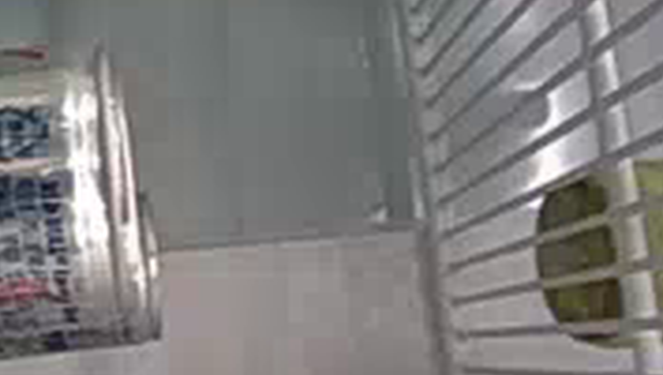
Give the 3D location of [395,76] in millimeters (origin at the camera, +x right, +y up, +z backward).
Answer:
(32, 59, -458)

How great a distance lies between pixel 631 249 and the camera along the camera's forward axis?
261 millimetres

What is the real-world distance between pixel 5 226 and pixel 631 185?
0.653ft

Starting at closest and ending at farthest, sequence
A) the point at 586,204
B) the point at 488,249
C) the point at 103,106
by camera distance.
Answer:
the point at 103,106, the point at 586,204, the point at 488,249

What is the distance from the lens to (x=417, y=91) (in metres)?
0.437

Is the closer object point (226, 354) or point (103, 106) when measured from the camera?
point (103, 106)

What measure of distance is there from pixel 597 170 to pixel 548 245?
0.050 metres

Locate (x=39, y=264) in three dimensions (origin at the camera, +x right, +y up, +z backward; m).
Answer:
(-0.048, -0.012, -0.127)

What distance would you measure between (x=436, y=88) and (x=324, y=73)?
0.199 feet

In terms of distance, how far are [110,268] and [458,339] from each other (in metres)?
0.300

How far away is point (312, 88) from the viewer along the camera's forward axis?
0.449 m

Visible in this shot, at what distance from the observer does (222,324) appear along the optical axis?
1.347ft

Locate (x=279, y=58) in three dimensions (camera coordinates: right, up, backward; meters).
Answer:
(-0.030, 0.070, -0.450)

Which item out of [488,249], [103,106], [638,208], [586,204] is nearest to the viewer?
[103,106]

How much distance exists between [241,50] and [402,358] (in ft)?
0.605

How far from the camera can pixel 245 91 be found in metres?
0.443

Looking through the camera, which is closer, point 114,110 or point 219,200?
point 114,110

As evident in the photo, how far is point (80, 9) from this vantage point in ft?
1.440

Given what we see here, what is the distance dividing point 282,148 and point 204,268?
7.8 centimetres

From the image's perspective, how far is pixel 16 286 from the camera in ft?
0.418

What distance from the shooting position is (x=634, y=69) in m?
0.485

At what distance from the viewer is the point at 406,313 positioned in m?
0.425
